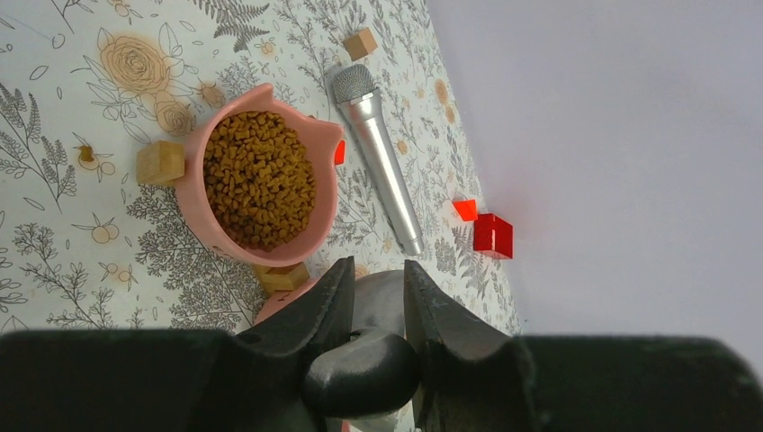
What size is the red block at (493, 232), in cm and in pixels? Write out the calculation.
Physical size ≈ 7.5 cm
Opposite edges: (493, 214), (493, 257)
Size in the image = 257 − 214 = 43 px
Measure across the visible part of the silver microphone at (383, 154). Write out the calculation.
Physical size ≈ 23.0 cm
Opposite edges: (345, 68), (423, 245)
Size in the image = √((423 − 345)² + (245 − 68)²) = 193 px
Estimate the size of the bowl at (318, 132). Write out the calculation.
Physical size ≈ 12.6 cm
Opposite edges: (239, 260), (280, 101)
Size in the image = √((280 − 239)² + (260 − 101)²) = 164 px
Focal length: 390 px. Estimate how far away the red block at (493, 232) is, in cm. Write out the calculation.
Depth = focal length × physical size ÷ size in the image = 390 × 7.5 ÷ 43 = 68.0 cm
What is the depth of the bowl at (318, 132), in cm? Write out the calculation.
Depth = focal length × physical size ÷ size in the image = 390 × 12.6 ÷ 164 = 30.0 cm
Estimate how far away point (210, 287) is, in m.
0.300
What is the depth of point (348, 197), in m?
0.431
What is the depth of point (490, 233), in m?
0.653
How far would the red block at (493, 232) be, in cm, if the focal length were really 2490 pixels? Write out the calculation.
Depth = focal length × physical size ÷ size in the image = 2490 × 7.5 ÷ 43 = 434.3 cm
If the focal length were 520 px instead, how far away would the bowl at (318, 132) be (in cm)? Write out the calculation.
Depth = focal length × physical size ÷ size in the image = 520 × 12.6 ÷ 164 = 40.0 cm
